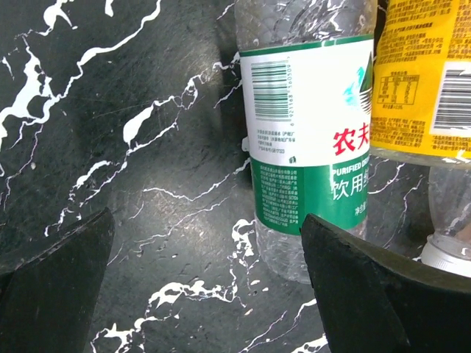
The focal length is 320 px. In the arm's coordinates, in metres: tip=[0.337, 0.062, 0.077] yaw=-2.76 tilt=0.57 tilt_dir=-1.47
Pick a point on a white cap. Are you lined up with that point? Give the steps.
White cap: at (433, 254)
Where the gripper would land: (191, 179)
Gap right in the picture ≈ 0.169 m
Gap up in the picture ≈ -0.058 m
Picture right, in the arm's axes = (cos(yaw), sin(yaw)) = (cos(-2.76), sin(-2.76)) = (-0.928, -0.372)
Picture up, in the arm's axes = (-sin(yaw), cos(yaw)) = (0.372, -0.928)
Move = gap right × picture right + gap up × picture up = 0.169 × (-0.928, -0.372) + (-0.058) × (0.372, -0.928) = (-0.178, -0.009) m
Goal = tip + move = (0.337, 0.062) + (-0.178, -0.009) = (0.159, 0.053) m
Distance to move = √((-0.178)² + (-0.009)²) = 0.178 m
Lined up (within 0.02 m)? 0.178 ≥ 0.02, so no
